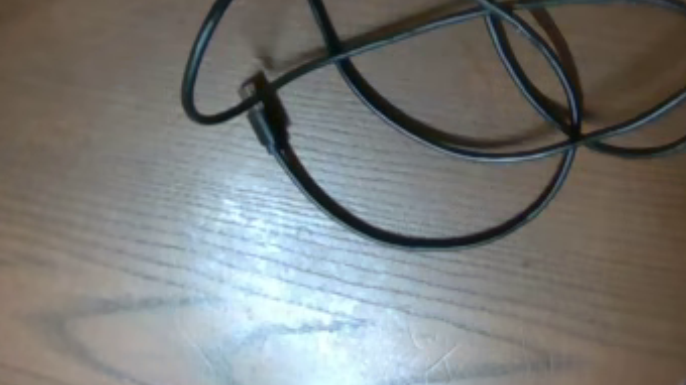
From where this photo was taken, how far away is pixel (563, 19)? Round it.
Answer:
29 cm.
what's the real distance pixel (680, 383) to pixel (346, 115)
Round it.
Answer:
23 cm.
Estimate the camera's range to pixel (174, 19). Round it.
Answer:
31 cm.
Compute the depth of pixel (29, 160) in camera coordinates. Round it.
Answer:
35 cm.
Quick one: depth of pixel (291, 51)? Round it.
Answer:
31 cm.
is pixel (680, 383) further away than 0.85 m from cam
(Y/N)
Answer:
N.
